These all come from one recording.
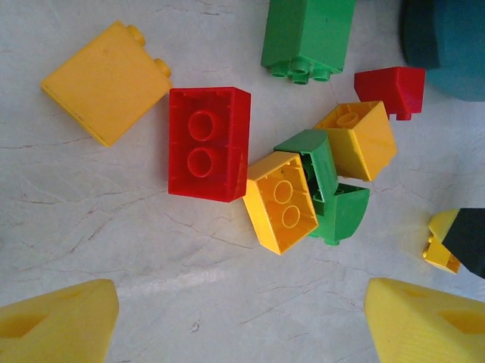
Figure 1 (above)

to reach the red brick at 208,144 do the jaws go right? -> no
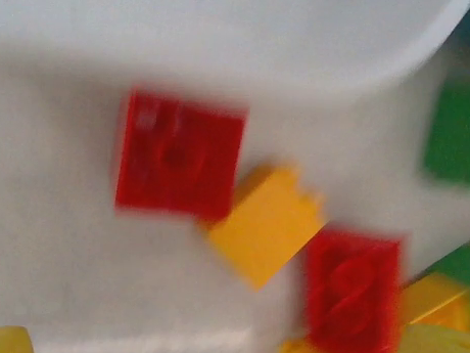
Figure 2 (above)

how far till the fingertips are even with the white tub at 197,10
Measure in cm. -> 8.6 cm
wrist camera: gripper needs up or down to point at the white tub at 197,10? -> up
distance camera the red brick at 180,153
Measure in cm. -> 11.0 cm
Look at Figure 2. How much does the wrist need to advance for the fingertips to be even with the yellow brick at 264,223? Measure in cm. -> 6.1 cm
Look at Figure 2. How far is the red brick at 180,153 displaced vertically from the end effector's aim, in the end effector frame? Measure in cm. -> up by 3.4 cm
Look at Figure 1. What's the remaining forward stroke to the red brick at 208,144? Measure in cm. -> 5.6 cm
